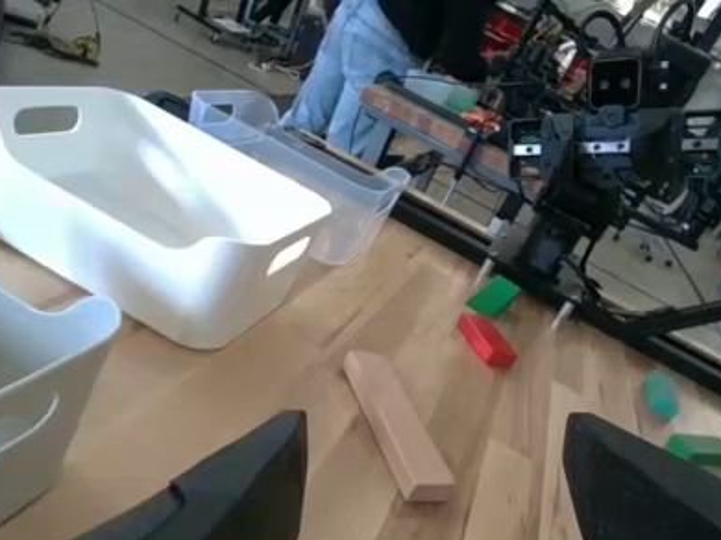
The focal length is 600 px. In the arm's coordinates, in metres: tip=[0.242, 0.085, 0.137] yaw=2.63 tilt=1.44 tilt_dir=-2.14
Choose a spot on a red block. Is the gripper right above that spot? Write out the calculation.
Red block: at (492, 350)
Where the gripper would land: below the picture
Error right in the picture ≈ 0.141 m
Error up in the picture ≈ 0.359 m
Picture right, in the arm's axes = (cos(yaw), sin(yaw)) = (cos(2.63), sin(2.63)) = (-0.872, 0.490)
Picture up, in the arm's axes = (-sin(yaw), cos(yaw)) = (-0.490, -0.872)
Move = error right × picture right + error up × picture up = 0.141 × (-0.872, 0.490) + 0.359 × (-0.490, -0.872) = (-0.299, -0.244) m
Goal = tip + move = (0.242, 0.085) + (-0.299, -0.244) = (-0.057, -0.159) m
Distance to move = √((-0.299)² + (-0.244)²) = 0.386 m
Lined up (within 0.02 m)? 0.386 ≥ 0.02, so no
